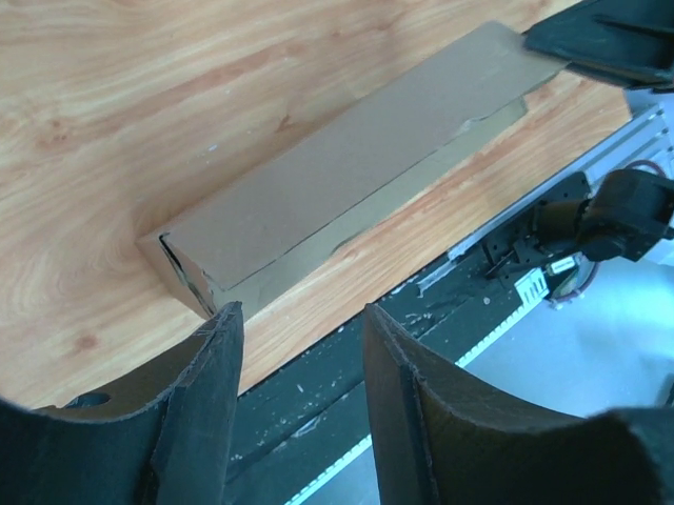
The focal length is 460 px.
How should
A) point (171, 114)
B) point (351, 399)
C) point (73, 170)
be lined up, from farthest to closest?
point (351, 399), point (171, 114), point (73, 170)

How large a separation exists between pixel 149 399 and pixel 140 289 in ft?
1.11

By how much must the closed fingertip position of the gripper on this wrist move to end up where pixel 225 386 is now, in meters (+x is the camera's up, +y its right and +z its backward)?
(-0.014, -0.016, 0.039)

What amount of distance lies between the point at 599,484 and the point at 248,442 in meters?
0.43

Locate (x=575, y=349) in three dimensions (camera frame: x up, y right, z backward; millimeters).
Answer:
(-133, 324, -639)

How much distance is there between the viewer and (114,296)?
0.37m

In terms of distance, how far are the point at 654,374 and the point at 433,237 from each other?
47.7 centimetres

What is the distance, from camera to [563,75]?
62.0cm

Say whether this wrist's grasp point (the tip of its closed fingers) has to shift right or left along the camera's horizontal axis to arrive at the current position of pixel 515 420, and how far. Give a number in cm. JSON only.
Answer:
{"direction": "right", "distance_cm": 3.5}

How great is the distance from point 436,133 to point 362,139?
4.0cm

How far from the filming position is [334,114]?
462 mm

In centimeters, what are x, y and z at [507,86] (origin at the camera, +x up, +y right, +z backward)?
(9.6, 9.8, -27.1)

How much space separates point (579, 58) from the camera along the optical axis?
0.911 feet

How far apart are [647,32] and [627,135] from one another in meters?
0.49

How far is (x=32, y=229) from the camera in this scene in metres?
0.34

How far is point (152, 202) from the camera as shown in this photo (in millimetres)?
380

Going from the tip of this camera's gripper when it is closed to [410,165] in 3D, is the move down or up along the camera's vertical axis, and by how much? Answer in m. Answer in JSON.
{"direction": "up", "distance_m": 0.065}

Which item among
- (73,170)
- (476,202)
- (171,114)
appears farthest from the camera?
(476,202)

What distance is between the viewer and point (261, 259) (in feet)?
0.72

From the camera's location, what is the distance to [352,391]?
1.548 feet

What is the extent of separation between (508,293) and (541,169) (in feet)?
0.55

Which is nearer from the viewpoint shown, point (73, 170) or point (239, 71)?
point (73, 170)

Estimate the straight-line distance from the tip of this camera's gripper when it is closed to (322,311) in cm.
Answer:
31.4

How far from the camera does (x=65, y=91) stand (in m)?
0.35

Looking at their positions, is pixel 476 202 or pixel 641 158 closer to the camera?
pixel 476 202

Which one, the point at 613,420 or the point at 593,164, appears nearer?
the point at 613,420

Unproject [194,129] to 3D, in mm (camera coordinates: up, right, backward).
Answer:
(109, -127, -396)
